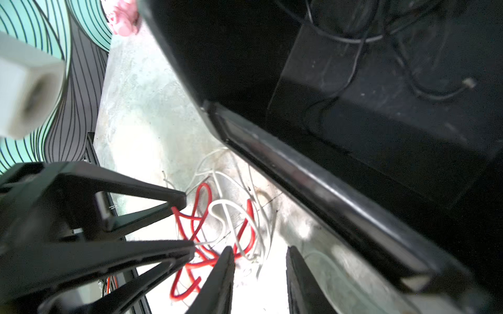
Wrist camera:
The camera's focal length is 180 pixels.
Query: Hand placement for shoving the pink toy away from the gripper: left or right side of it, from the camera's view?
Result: Right
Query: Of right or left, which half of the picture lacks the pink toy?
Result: Right
